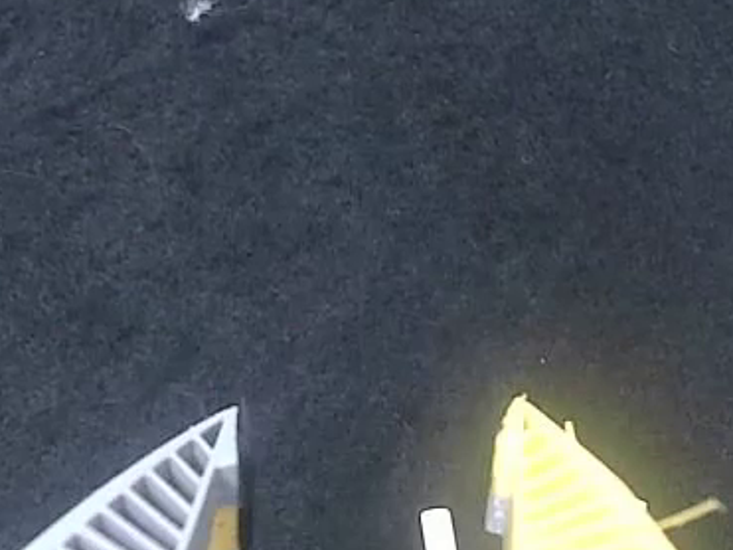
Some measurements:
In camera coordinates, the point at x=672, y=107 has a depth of 22.8 centimeters.
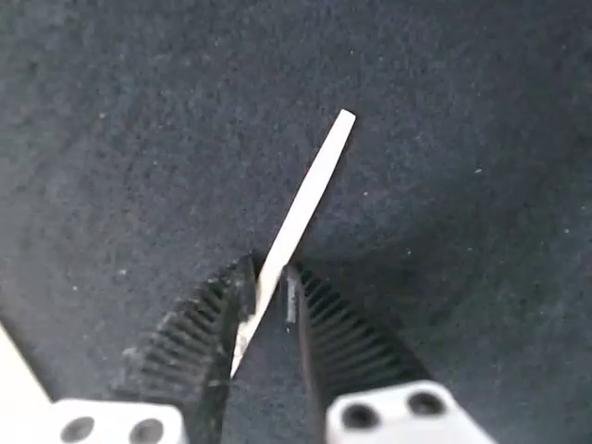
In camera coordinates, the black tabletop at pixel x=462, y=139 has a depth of 12.7 centimeters.
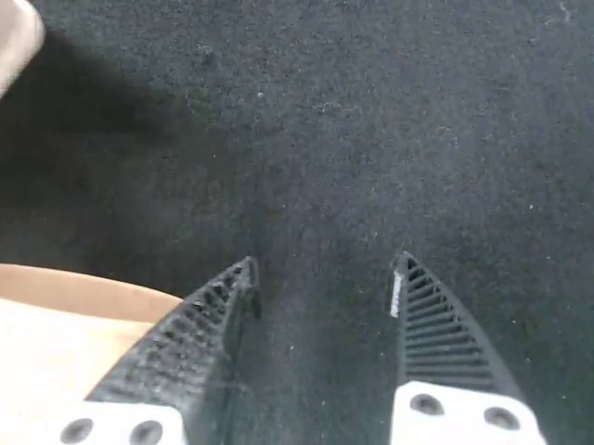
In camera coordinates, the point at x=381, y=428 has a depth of 16.2 centimeters.
